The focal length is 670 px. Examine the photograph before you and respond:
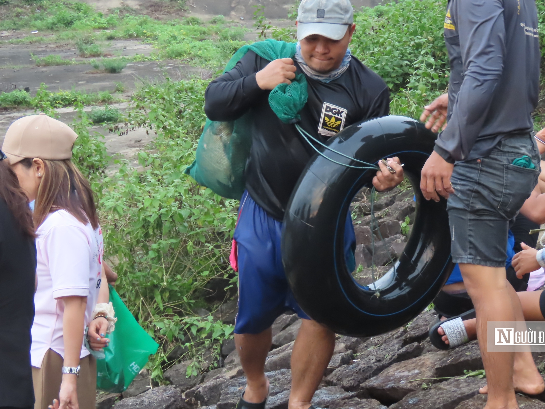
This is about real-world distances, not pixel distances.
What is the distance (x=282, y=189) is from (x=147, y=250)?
10.6 feet

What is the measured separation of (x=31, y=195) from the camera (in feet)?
8.92

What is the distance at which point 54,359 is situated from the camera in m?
2.58

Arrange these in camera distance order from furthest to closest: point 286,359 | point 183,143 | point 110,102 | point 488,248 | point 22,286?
1. point 110,102
2. point 183,143
3. point 286,359
4. point 488,248
5. point 22,286

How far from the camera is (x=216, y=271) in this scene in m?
6.10

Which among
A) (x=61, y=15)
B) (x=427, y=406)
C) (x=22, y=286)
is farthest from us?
(x=61, y=15)

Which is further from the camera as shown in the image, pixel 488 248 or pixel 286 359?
pixel 286 359

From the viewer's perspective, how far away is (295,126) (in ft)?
9.67

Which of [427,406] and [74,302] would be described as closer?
[74,302]

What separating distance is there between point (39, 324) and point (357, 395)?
1.74 meters

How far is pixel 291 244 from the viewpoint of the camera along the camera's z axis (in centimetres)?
272

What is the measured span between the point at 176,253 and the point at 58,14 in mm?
23475

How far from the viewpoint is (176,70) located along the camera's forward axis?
55.8ft

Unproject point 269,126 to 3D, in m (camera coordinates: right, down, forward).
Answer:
(-0.01, -0.35, 3.01)

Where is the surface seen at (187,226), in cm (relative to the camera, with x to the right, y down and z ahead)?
(-75, 20, 592)

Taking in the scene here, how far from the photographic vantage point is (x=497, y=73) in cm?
236

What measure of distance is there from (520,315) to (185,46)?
18631mm

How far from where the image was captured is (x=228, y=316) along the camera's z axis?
5910mm

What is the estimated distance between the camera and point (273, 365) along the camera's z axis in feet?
14.9

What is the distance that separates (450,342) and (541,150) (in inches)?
87.7

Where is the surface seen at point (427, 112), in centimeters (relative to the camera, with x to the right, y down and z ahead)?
(69, -41, 295)

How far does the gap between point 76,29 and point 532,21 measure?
82.2 feet

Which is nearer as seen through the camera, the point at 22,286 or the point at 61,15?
the point at 22,286
